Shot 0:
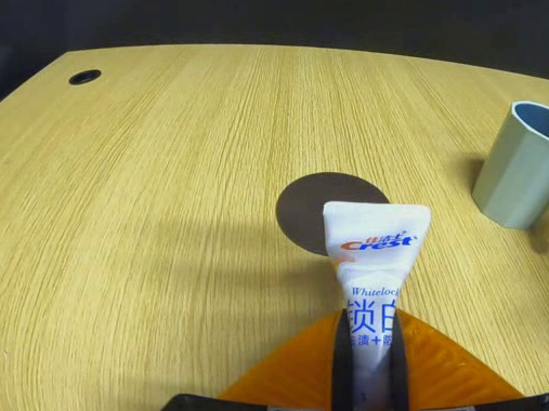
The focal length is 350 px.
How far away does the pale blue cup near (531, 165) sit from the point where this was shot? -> approximately 216 millimetres
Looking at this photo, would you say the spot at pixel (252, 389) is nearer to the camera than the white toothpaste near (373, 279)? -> yep
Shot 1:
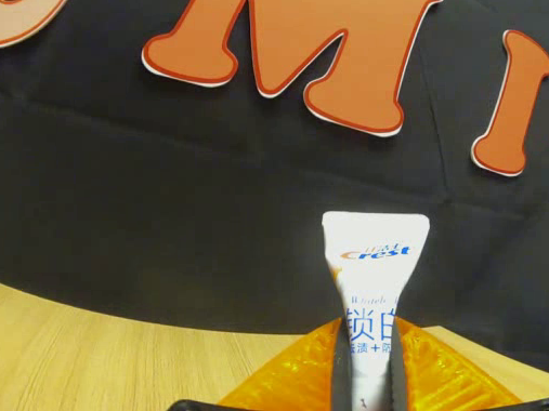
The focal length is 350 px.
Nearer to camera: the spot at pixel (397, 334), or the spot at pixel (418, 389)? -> the spot at pixel (418, 389)
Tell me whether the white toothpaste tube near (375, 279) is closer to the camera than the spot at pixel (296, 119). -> yep
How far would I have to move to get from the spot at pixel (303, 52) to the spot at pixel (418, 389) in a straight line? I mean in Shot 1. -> approximately 429 millimetres
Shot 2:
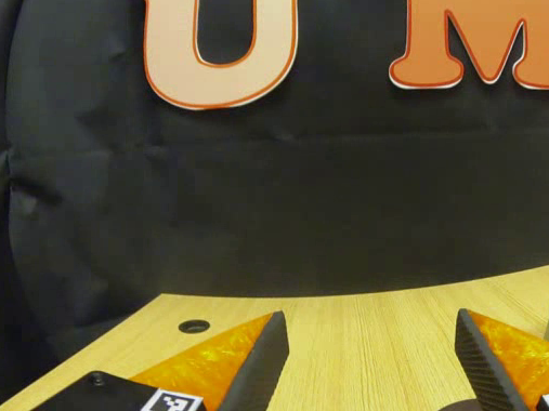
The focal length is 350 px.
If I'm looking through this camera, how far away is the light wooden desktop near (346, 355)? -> approximately 457 millimetres
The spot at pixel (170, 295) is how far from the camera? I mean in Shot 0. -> approximately 228 millimetres
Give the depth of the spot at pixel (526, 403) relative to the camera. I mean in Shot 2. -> approximately 58 millimetres
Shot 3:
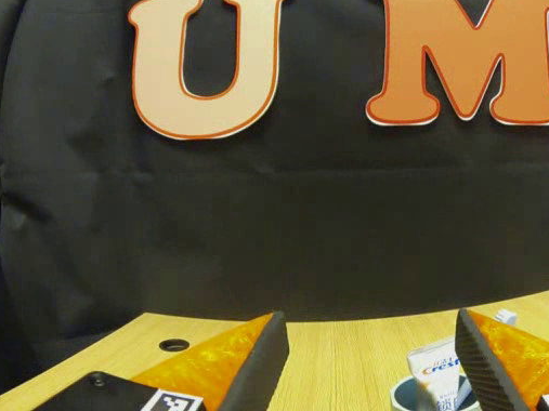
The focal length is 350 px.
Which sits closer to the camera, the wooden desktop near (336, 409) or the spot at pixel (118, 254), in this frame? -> the wooden desktop near (336, 409)
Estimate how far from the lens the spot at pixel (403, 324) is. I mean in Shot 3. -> approximately 583 millimetres
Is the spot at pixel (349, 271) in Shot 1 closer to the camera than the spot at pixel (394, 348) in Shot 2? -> yep
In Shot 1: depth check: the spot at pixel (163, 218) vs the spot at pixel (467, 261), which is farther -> the spot at pixel (467, 261)
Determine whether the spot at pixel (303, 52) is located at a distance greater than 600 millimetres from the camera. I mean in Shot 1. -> nope
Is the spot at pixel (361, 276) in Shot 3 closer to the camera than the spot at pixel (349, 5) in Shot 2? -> nope
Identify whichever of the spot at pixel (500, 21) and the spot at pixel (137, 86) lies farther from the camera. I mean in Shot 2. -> the spot at pixel (137, 86)
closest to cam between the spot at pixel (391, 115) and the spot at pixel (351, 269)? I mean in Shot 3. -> the spot at pixel (391, 115)
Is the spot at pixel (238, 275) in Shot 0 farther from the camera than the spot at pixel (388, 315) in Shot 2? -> nope
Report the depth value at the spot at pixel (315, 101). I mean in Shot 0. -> approximately 409 millimetres
